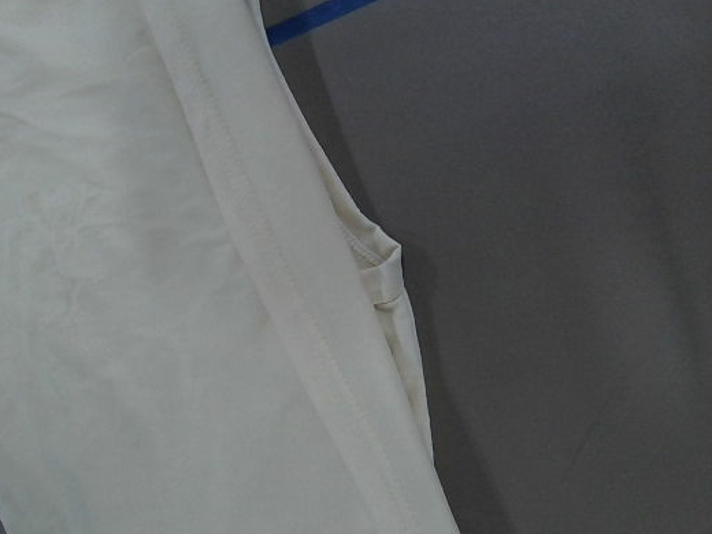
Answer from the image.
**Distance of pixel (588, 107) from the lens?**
Looks like 27.6 cm.

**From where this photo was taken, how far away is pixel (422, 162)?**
I'd say 29.7 cm.

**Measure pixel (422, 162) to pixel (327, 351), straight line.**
I'd say 10.2 cm.

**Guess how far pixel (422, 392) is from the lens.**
Around 30.3 cm.

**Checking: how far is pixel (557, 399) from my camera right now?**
That's 28.8 cm.

